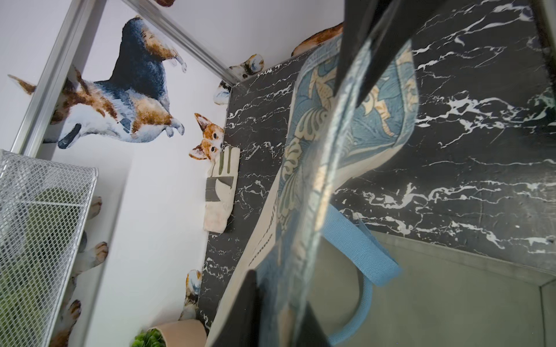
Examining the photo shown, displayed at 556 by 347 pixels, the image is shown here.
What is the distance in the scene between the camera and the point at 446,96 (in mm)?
340

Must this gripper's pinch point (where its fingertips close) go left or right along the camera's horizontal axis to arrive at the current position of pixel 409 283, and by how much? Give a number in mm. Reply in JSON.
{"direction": "right", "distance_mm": 195}

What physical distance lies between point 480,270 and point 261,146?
47.5cm

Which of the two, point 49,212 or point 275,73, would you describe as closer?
point 49,212

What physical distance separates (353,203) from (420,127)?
0.574 feet

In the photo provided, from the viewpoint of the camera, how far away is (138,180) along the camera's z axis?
500 millimetres

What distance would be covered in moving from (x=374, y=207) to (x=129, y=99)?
24.43 inches

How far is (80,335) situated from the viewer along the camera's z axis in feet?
1.299

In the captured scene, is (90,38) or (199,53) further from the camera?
(199,53)

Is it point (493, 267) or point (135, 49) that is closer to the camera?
point (493, 267)

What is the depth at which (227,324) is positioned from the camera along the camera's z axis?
6.1 centimetres

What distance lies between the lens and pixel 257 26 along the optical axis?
0.560 m

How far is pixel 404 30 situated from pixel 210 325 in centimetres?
66.9

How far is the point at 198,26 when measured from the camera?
0.578 metres

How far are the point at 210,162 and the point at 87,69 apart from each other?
0.361 m

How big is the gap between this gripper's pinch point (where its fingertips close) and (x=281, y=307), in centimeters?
3.2

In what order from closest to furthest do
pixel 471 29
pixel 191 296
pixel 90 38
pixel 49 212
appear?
pixel 49 212
pixel 471 29
pixel 90 38
pixel 191 296

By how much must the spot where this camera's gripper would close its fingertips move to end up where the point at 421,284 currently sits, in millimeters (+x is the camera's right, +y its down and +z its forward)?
(205, 98, 172)

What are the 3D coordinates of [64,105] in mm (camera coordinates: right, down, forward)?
(-434, -124, 405)

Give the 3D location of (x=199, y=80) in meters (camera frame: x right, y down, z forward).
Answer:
(-0.247, -0.282, 0.661)

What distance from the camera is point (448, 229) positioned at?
0.297m

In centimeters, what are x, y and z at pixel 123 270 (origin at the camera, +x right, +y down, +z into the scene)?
(-35.1, 22.5, 46.0)

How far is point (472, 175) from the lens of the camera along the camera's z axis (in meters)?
0.296

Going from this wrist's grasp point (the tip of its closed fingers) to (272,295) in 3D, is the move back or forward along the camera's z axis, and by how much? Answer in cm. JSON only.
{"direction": "back", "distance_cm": 2.5}

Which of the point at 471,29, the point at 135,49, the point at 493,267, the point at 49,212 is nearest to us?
the point at 493,267

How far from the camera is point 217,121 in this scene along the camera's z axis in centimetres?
70.0

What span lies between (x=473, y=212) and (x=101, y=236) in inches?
27.54
